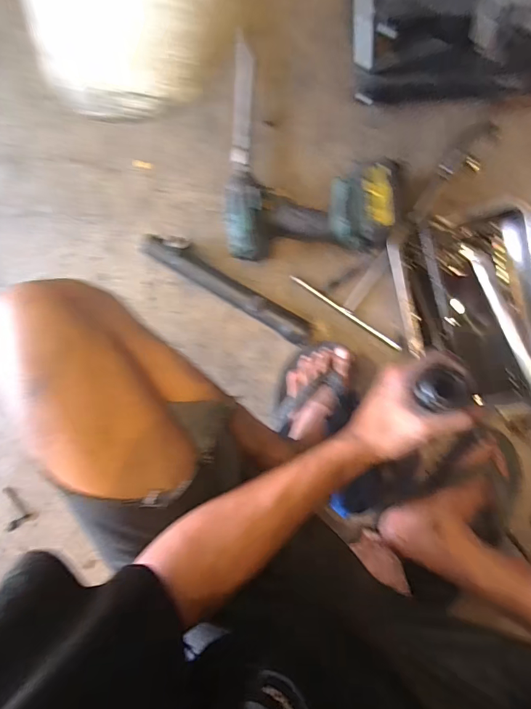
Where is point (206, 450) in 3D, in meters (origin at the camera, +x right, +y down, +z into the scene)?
(-0.057, 0.093, 0.381)

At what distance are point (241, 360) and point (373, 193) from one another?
320 mm

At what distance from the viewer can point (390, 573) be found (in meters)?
0.54

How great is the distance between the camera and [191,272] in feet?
2.06

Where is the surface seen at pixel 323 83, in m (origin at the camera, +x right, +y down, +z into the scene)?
(0.092, -0.431, 0.629)

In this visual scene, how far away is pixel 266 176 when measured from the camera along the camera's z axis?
2.091ft

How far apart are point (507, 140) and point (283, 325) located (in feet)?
1.58

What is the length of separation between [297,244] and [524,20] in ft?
1.19

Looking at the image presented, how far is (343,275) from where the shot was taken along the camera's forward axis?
2.123 feet

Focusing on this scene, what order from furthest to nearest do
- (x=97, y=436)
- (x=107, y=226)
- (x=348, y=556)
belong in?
(x=107, y=226)
(x=348, y=556)
(x=97, y=436)

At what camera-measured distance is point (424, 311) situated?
2.007ft

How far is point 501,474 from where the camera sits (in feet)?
1.93

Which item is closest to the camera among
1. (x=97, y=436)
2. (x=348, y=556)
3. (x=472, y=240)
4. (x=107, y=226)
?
(x=97, y=436)

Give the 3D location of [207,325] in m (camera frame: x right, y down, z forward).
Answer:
(-0.096, -0.048, 0.657)

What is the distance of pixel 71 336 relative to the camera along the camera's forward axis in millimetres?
324

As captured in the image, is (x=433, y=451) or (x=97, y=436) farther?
(x=433, y=451)

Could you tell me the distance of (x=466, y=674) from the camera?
348 millimetres

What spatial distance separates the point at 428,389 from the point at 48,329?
12.79 inches

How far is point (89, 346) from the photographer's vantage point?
0.33m

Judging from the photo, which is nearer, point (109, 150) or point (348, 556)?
point (348, 556)

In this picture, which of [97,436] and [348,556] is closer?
[97,436]

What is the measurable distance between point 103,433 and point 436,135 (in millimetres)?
683

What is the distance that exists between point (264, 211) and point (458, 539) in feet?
1.74
